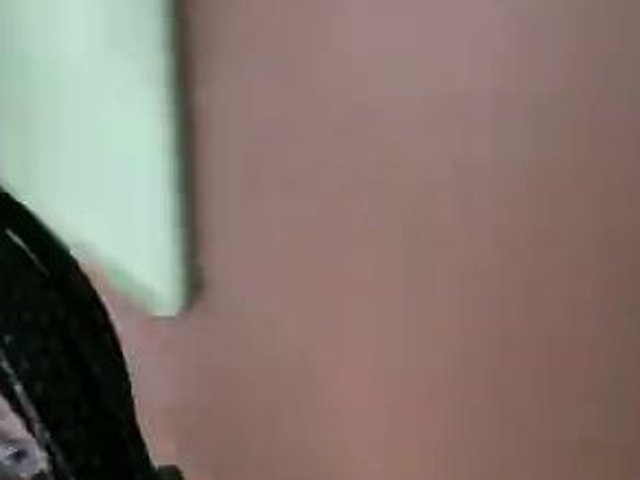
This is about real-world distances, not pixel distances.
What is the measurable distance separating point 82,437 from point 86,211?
57.5 cm

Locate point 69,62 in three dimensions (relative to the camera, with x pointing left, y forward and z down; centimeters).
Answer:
(18.5, 60.2, -13.1)

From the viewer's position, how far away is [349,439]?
54.5 centimetres

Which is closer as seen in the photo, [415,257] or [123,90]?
[415,257]

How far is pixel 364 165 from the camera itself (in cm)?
44.0

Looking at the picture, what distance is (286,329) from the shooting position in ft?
1.788

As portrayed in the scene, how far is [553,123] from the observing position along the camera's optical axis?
14.16 inches

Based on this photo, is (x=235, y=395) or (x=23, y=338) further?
(x=235, y=395)

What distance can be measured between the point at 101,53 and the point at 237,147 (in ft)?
0.452

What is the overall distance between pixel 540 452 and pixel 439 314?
8.0 cm

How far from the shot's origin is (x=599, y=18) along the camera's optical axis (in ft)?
1.078

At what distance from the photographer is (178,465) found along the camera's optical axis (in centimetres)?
73.7

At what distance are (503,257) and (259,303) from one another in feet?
0.638

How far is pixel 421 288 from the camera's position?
44.8 centimetres

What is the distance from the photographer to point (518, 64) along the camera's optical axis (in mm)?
359

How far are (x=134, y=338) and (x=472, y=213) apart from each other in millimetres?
385

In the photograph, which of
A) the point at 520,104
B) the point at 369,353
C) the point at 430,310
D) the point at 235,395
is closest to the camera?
the point at 520,104

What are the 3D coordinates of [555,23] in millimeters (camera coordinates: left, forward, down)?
(-89, 341, -84)

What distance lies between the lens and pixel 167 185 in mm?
569

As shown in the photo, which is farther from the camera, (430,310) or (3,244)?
(430,310)

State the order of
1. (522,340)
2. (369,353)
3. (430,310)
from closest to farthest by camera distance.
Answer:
1. (522,340)
2. (430,310)
3. (369,353)

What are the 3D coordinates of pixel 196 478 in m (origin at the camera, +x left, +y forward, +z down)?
(0.106, 0.720, 0.202)

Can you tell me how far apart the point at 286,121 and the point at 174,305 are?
0.691 feet
